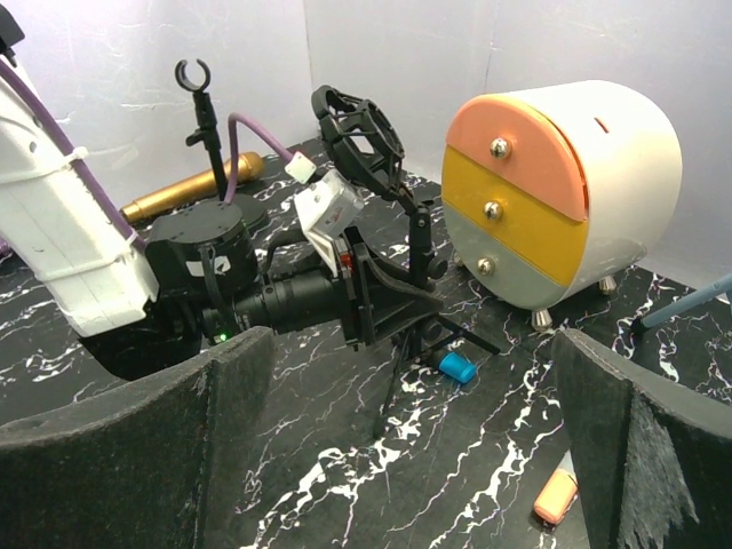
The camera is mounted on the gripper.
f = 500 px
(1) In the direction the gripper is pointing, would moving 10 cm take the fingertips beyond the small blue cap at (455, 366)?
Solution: No
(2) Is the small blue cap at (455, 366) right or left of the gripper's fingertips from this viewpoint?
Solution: right
